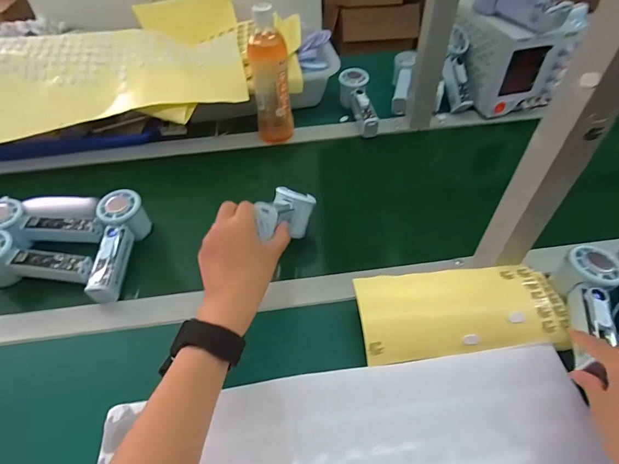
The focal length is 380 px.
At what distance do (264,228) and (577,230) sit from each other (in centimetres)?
118.9

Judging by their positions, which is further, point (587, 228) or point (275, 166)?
point (587, 228)

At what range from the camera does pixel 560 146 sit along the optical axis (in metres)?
0.339

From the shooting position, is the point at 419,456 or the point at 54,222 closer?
the point at 419,456

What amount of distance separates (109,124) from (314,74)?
385 mm

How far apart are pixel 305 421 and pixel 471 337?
201mm

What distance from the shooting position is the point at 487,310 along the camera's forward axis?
1.416 ft

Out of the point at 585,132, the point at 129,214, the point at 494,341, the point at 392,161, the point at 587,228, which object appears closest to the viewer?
the point at 585,132

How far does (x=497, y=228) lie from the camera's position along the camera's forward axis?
1.463 feet

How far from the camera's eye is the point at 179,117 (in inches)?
24.47

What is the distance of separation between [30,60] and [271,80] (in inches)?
16.93

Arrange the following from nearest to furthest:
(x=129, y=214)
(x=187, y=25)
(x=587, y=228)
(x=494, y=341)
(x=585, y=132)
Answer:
(x=585, y=132) → (x=494, y=341) → (x=129, y=214) → (x=187, y=25) → (x=587, y=228)

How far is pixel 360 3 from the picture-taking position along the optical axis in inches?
78.80

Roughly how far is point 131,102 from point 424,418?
62.3 centimetres

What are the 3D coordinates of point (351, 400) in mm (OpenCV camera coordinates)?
(42, 169, 376)

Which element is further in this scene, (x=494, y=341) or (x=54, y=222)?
(x=54, y=222)

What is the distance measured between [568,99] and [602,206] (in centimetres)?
99.8

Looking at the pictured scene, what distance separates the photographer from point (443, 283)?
1.453 ft

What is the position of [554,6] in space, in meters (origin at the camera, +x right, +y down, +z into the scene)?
(0.380, -0.350, 0.583)

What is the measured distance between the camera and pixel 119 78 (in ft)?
2.130

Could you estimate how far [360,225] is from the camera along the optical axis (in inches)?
42.23

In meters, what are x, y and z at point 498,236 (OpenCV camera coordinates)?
(0.223, 0.005, 0.445)

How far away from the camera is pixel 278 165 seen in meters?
0.784
